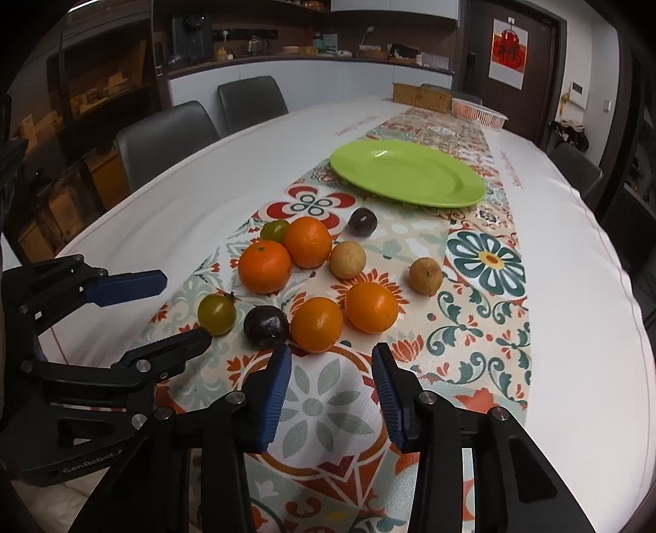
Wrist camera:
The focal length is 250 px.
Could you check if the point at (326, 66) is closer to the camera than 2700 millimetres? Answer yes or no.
Yes
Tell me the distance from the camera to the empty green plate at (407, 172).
323 millimetres
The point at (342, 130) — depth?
492 millimetres
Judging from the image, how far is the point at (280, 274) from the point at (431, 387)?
125 millimetres
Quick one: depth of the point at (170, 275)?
201 millimetres
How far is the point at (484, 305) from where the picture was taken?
178 millimetres
